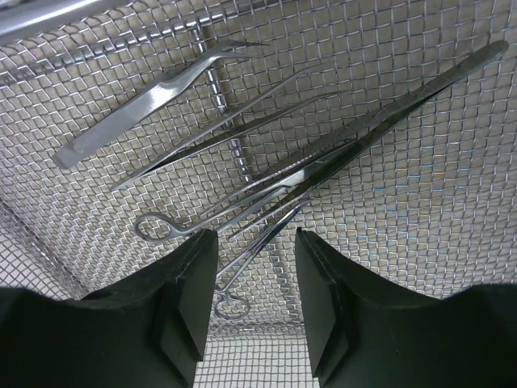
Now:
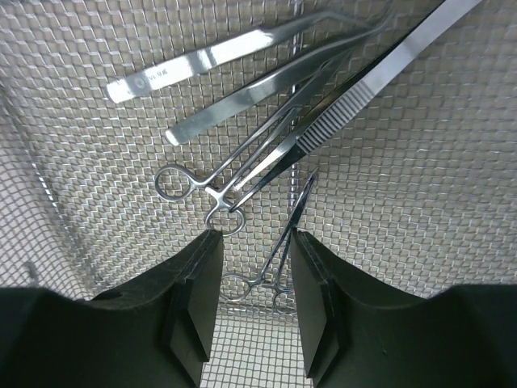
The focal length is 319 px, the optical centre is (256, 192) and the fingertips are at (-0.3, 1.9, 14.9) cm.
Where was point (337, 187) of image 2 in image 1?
[322, 204]
